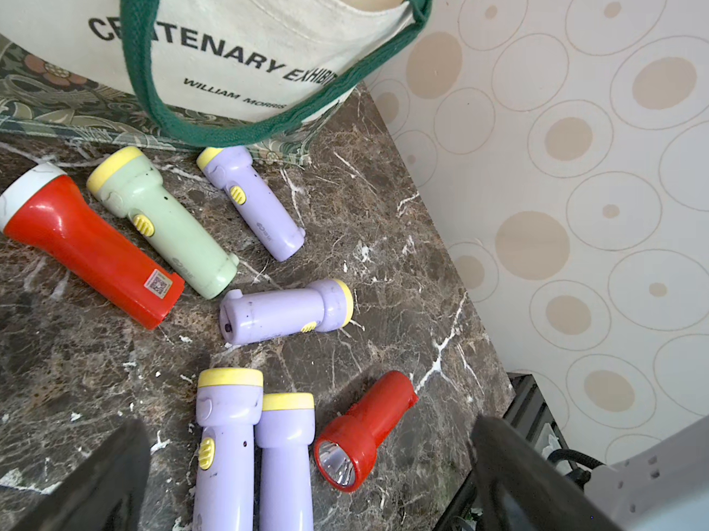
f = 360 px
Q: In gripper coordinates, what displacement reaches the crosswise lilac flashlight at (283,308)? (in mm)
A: Left by 21 millimeters, down by 100 millimeters, forward by 180 millimeters
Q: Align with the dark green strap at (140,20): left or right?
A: Left
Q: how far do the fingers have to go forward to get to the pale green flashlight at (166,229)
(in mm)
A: 179 millimeters
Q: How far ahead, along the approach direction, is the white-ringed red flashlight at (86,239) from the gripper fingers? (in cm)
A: 14 centimeters
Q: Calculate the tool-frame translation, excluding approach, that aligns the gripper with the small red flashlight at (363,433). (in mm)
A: Right by 44 millimeters, down by 179 millimeters
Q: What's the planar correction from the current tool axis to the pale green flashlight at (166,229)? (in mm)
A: Left by 105 millimeters, down by 31 millimeters
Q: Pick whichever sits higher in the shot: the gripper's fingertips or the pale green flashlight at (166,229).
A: The pale green flashlight at (166,229)
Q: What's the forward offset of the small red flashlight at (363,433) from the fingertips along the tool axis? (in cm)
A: 13 centimeters
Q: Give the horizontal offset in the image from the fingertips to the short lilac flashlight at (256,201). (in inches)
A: Left by 2 inches
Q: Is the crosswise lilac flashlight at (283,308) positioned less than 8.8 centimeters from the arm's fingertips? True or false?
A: False
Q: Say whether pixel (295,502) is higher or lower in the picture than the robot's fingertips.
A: Lower
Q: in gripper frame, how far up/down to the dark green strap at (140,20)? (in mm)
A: Up by 94 millimeters
